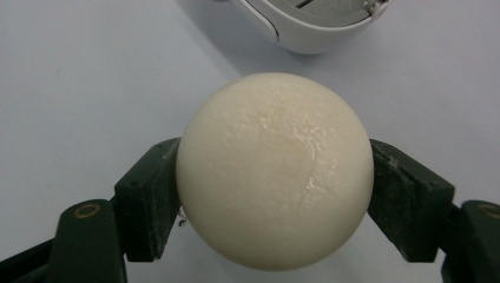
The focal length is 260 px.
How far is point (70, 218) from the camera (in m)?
0.060
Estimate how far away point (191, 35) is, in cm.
17.4
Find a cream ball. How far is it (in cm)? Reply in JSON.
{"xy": [275, 158], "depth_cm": 7.2}
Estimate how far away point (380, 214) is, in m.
0.082
